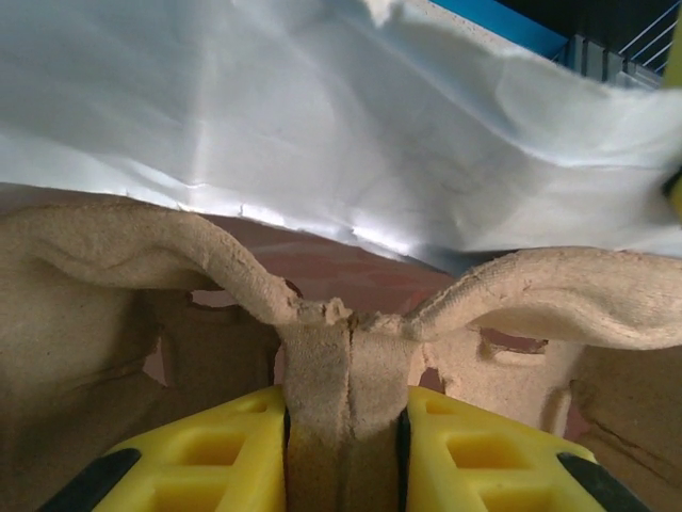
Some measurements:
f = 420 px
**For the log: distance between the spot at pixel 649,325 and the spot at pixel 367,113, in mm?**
67 millimetres.

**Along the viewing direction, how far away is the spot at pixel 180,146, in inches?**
2.4 inches.

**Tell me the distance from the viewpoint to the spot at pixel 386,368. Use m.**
0.072 metres.

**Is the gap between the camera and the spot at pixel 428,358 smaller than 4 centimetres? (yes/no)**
No.

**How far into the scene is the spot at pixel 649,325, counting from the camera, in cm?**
7.8 centimetres.

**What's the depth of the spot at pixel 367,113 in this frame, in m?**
0.056 metres.

